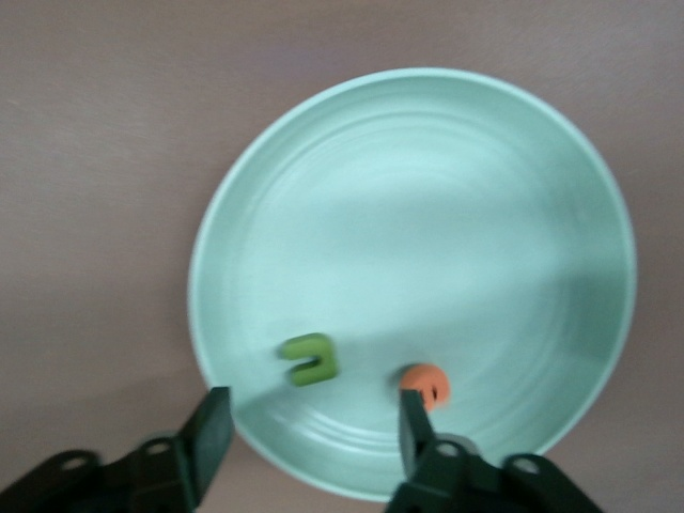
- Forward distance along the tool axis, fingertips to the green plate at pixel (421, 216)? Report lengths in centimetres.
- Measured along the approach axis, the fingertips are short of the green plate at pixel (421, 216) by 4.2 centimetres.
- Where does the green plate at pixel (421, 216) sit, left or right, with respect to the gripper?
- Relative to the end effector, the green plate at pixel (421, 216) falls on the right.
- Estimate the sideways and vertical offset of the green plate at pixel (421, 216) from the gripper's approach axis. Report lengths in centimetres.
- The in-plane displacement from the gripper axis to the green plate at pixel (421, 216) amounts to 4.8 centimetres to the right and 7.5 centimetres up.
